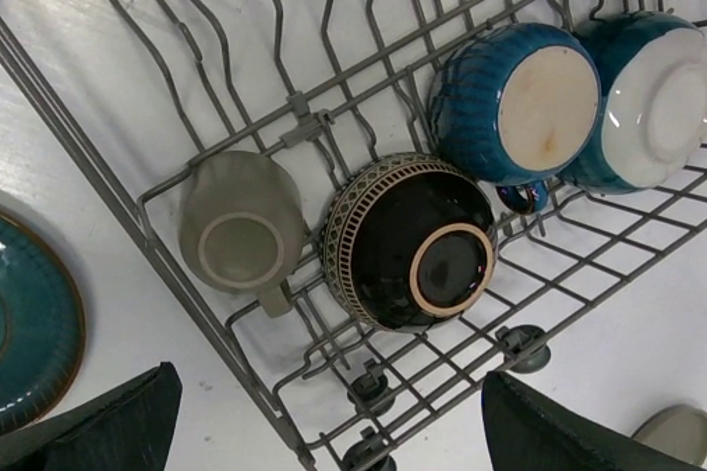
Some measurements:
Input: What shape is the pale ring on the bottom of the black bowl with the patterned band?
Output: Round, like a circle.
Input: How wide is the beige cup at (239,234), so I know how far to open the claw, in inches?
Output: 2.5
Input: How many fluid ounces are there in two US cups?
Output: Two US cups make 16 US fluid ounces.
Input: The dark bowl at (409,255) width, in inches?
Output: 4.0
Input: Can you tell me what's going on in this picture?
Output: A wire dish rack sits on a white surface, holding several upturned cups and bowls in grey, black, blue and teal. Part of a teal dish with a brown rim shows at the left, and dark gripper fingers reach in from below.
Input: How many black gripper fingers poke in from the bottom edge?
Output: Two black gripper fingers are visible along the bottom edge.
